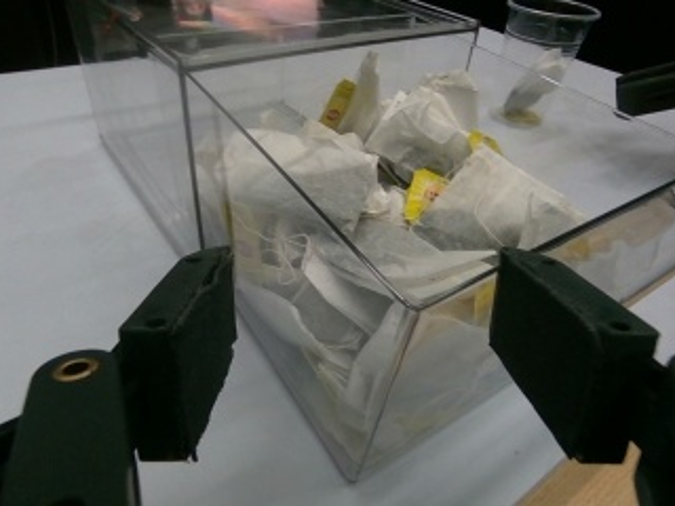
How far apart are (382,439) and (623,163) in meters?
0.16

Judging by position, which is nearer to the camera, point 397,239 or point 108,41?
point 397,239

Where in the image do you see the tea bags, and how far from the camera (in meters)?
[317, 180], 0.176 meters

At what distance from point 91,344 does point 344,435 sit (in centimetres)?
12.1

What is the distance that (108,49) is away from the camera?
227 mm

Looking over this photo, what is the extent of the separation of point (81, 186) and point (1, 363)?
13.6cm

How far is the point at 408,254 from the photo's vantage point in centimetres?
16.1

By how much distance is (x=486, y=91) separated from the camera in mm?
244

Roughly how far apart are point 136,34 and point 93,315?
0.411 feet

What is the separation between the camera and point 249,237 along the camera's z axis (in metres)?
0.17

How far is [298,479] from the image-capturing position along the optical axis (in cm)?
16.2

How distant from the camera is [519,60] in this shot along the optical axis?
38.2 cm

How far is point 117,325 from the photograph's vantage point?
206 mm

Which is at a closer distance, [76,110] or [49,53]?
[76,110]

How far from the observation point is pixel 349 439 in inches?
5.93

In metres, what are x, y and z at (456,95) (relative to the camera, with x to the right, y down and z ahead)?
(0.061, -0.080, 0.236)

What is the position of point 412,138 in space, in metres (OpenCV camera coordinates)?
(0.034, -0.052, 0.209)

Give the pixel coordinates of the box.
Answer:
(380,306)

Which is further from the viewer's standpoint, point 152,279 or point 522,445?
point 152,279
